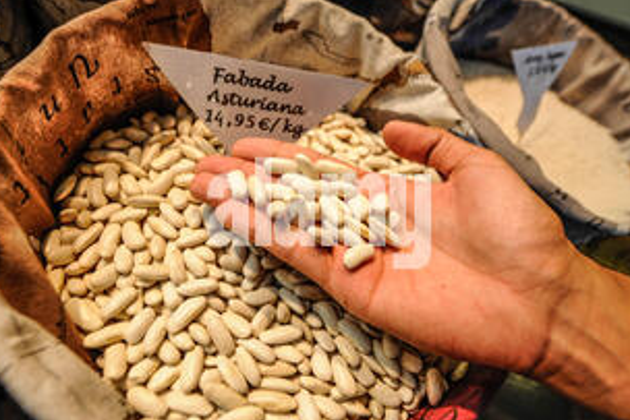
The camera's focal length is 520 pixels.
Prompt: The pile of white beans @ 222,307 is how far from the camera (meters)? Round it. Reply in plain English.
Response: From the viewpoint of this photo, the pile of white beans @ 222,307 is 0.32 m away.

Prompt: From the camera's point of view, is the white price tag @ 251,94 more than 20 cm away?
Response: Yes.

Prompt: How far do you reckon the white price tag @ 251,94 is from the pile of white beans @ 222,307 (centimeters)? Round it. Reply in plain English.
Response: Measured in 3D, the distance from the white price tag @ 251,94 to the pile of white beans @ 222,307 is 14 cm.

